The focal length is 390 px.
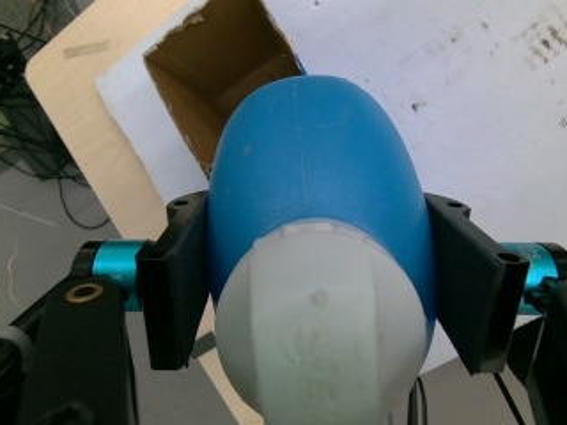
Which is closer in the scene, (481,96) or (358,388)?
(358,388)

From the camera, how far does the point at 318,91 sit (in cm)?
10.3

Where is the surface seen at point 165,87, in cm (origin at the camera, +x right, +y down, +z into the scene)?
(-9.2, -9.8, 30.0)

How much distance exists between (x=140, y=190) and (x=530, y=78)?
464 mm

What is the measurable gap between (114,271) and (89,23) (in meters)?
0.534

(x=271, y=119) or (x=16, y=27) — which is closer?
(x=271, y=119)

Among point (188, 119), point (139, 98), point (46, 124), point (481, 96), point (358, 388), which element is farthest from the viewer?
point (46, 124)

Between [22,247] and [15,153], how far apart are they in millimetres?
334

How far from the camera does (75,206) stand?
1.300 meters

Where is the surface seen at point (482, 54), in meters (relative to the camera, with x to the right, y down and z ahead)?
(0.204, -0.162, 0.392)

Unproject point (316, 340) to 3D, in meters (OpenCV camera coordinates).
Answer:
(0.005, 0.019, 0.058)

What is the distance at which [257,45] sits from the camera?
381mm

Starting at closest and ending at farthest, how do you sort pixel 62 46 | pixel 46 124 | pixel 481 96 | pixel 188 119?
pixel 188 119
pixel 481 96
pixel 62 46
pixel 46 124

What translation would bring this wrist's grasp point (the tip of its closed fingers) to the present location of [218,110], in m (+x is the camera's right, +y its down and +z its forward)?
(-0.083, -0.124, 0.326)

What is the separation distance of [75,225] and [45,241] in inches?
5.57

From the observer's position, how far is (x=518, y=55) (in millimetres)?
386

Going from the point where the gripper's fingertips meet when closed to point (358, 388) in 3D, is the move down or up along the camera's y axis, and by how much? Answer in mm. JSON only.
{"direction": "down", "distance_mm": 19}

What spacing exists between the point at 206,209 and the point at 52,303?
0.148 ft

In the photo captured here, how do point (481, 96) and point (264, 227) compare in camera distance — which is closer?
point (264, 227)

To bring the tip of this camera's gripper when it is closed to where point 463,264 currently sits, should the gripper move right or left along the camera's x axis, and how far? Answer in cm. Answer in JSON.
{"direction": "right", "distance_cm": 3.1}

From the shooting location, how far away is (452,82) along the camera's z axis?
40.0 cm

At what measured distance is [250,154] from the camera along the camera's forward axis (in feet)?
0.305

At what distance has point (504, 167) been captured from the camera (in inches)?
15.71

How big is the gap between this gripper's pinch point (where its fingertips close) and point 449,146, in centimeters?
34.6

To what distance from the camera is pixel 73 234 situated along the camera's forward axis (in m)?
1.318

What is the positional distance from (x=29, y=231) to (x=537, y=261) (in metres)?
1.590

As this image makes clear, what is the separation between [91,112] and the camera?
50.6 centimetres
